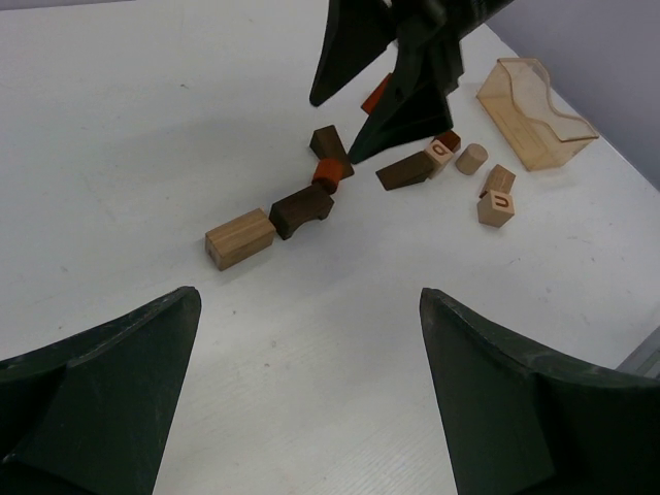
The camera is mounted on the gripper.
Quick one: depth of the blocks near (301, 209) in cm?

40.3

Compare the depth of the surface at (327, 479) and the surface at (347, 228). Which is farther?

surface at (347, 228)

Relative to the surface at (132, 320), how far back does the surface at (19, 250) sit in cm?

23.8

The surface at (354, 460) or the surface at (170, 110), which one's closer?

surface at (354, 460)

